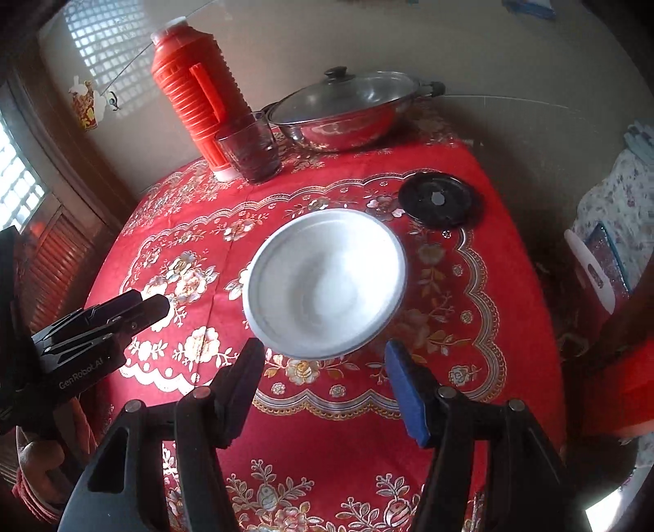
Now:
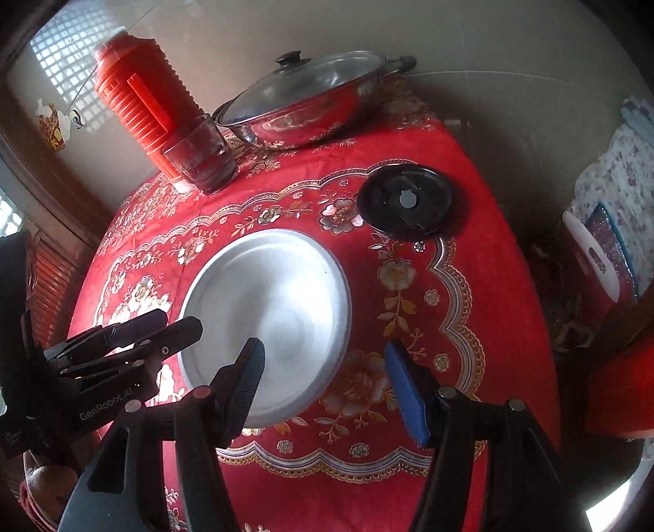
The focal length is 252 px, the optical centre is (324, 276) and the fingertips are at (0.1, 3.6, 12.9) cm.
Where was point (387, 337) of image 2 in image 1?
[425, 298]
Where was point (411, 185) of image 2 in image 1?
[440, 189]
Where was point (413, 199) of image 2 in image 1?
[441, 199]
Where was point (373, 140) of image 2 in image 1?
[406, 152]
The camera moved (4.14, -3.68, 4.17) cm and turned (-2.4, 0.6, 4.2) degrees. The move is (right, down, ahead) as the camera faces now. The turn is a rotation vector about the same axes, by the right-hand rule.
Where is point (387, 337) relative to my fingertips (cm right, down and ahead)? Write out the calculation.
Match in image 1: (425, 298)
Lens distortion: small
With the camera's turn undone = (425, 298) rotated by (2.4, -0.6, -4.2) degrees = (423, 280)
Disparity in y = 280 − 337 = -57 px
Pixels from centre = 280 − 276 = 4 px
Depth = (focal length × move down − pixels from centre × move ahead) ÷ disparity = (252 × (-3.68) − 4 × 4.17) ÷ (-57) = (-927.36 − 16.68) ÷ (-57) = -944.04 ÷ (-57) = 16.6 cm
Right of the camera ≈ 4.3 cm
Down from the camera ≈ 4.2 cm
Offset = (right, down, depth) − fingertips = (4.3, 4.2, 16.6) − (0.1, 3.6, 12.9) = (4.2, 0.6, 3.7) cm
Would the fingertips close on that exact spot? no
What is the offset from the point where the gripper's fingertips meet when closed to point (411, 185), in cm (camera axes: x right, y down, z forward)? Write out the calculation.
Match in image 1: (440, 189)
Lens distortion: too large to triangulate
Depth ≈ 20.2 cm
Right of the camera ≈ 7.7 cm
Down from the camera ≈ -8.1 cm
Offset = (right, down, depth) − fingertips = (7.7, -8.1, 20.2) − (0.1, 3.6, 12.9) = (7.6, -11.7, 7.3) cm
Would the fingertips close on that exact spot? no
